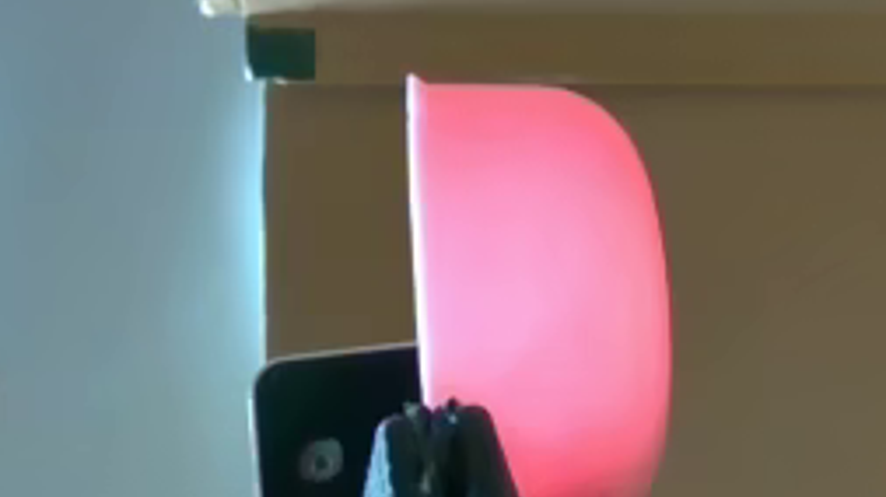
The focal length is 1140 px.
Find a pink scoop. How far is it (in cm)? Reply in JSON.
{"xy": [544, 295], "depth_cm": 14.1}
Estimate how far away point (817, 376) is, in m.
0.871
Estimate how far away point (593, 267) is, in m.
0.144
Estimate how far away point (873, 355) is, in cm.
86.6
